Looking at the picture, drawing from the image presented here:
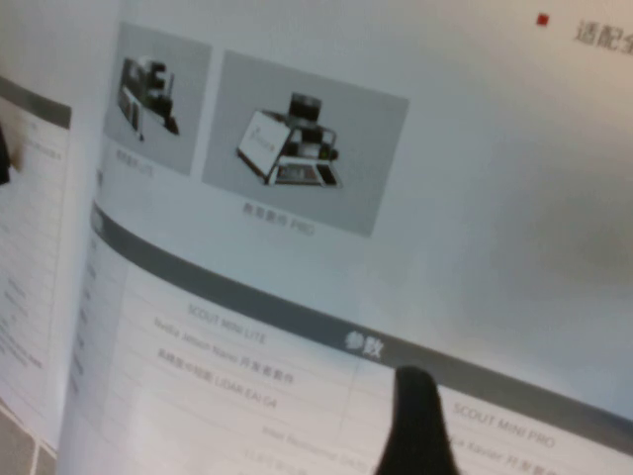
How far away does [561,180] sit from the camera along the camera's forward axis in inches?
5.02

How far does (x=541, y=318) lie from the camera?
134 mm

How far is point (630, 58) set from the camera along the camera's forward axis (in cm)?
11.9

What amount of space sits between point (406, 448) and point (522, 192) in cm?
6.8

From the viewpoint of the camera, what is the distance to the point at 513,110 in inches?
5.09

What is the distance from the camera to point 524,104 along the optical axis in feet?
0.420

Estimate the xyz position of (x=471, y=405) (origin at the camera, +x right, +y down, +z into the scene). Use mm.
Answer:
(37, 37, 143)

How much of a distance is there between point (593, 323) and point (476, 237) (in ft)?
0.100

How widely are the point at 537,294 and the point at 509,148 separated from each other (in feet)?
0.107

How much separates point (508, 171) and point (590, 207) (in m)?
0.018

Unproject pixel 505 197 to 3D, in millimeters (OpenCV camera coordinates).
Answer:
(42, -12, 132)

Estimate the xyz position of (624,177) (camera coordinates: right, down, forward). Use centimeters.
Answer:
(6.3, -1.5, 12.2)

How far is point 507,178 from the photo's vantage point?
0.132m

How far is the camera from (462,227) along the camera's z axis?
0.137 meters

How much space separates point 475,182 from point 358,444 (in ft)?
0.242

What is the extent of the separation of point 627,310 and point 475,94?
0.056 m

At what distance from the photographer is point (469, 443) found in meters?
0.145

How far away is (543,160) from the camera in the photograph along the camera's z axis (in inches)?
5.05
